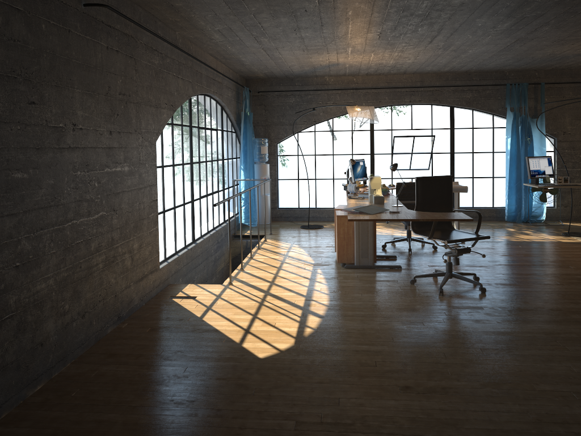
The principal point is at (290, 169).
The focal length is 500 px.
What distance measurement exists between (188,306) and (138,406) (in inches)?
63.3

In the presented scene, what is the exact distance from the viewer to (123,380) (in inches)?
112

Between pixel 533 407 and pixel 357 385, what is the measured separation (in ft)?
2.90

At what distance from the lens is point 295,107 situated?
8.76m

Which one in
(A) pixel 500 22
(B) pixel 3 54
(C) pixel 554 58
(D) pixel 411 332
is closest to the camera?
(B) pixel 3 54

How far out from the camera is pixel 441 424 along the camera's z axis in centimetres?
236

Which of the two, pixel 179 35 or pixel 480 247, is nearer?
pixel 179 35

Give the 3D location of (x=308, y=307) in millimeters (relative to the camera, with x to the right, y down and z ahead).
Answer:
(146, 1131, 4103)

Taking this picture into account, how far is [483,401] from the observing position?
2563 millimetres

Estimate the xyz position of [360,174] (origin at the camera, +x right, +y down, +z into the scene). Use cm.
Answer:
(98, 7, 697)

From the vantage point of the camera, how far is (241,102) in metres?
8.49

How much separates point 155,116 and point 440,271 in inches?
121

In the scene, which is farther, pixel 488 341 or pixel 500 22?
pixel 500 22

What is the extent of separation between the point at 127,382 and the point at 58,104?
167 centimetres

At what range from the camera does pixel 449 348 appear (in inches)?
127

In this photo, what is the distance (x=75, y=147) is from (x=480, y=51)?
17.4 ft

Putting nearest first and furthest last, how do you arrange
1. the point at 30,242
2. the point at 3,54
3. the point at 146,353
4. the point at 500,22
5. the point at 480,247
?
the point at 3,54 → the point at 30,242 → the point at 146,353 → the point at 500,22 → the point at 480,247

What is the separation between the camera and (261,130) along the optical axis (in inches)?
348

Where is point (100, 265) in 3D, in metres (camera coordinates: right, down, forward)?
(-1.33, 0.68, 3.50)

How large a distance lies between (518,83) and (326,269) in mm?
5201

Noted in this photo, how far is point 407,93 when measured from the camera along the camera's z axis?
855cm

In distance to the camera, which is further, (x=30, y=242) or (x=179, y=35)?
(x=179, y=35)

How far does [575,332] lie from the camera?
3.47 metres
